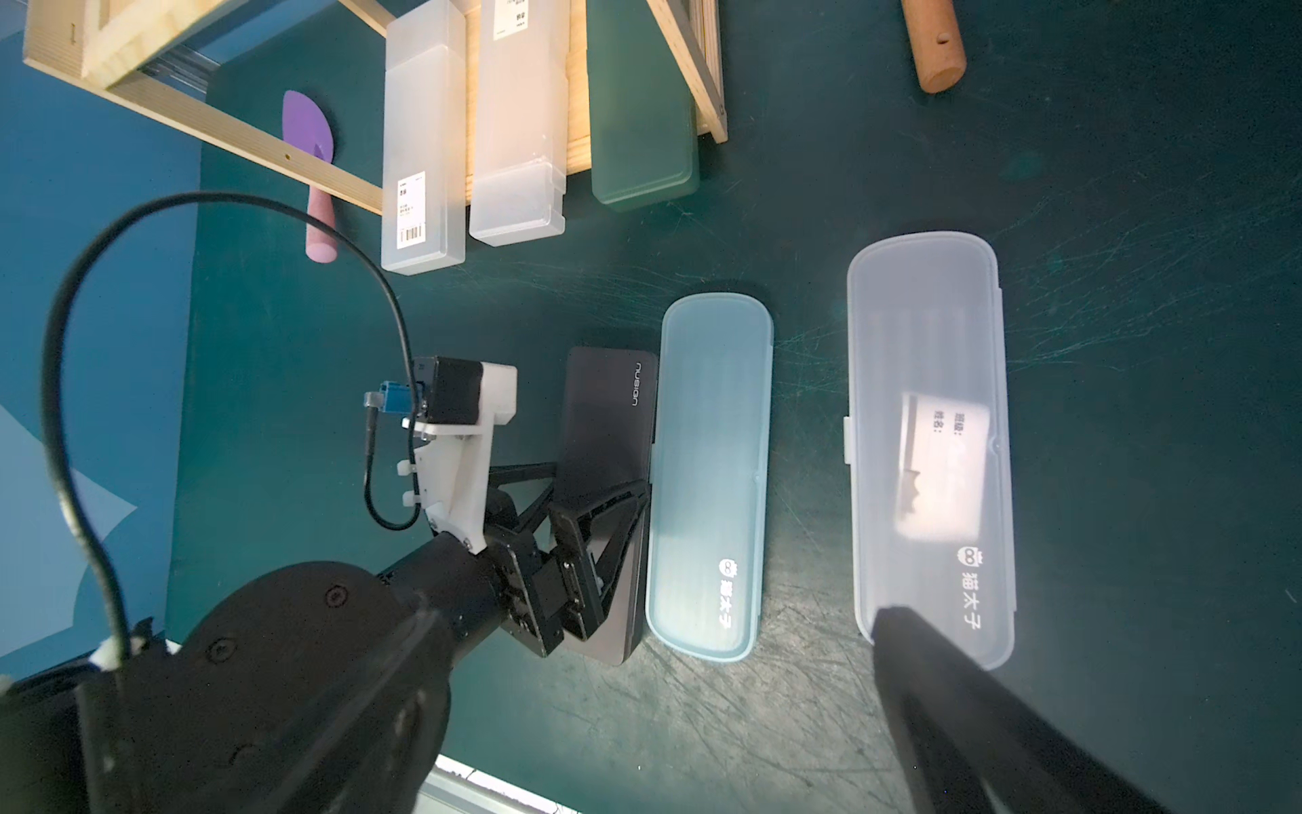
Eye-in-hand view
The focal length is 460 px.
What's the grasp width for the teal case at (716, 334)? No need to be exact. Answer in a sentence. It's about 7 cm across.
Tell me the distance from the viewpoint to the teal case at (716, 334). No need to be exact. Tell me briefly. Maybe 30 cm.
